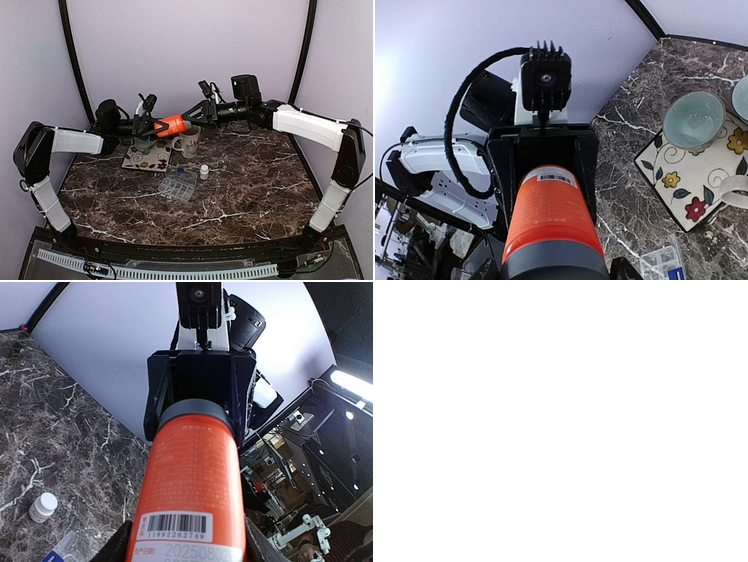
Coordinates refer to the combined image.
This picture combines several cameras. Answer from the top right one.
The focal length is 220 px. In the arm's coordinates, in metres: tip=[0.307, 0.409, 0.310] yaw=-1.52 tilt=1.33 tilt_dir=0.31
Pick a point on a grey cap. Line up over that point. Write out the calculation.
Grey cap: pixel (553, 279)
Where the gripper would land: (555, 269)
Gap right in the image ≈ 0.012 m
Gap up in the image ≈ -0.010 m
Image right, in the arm's axes = (cos(yaw), sin(yaw)) = (cos(-1.52), sin(-1.52)) = (0.051, -0.999)
Image up, in the arm's axes = (-sin(yaw), cos(yaw)) = (0.999, 0.051)
Move = gap right × image right + gap up × image up = 0.012 × (0.051, -0.999) + (-0.010) × (0.999, 0.051) = (-0.009, -0.012) m
Goal = tip + move = (0.307, 0.409) + (-0.009, -0.012) = (0.298, 0.397) m
Length of the move = √((-0.009)² + (-0.012)²) = 0.015 m
Lined up already (within 0.02 m)? 0.015 < 0.02, so yes
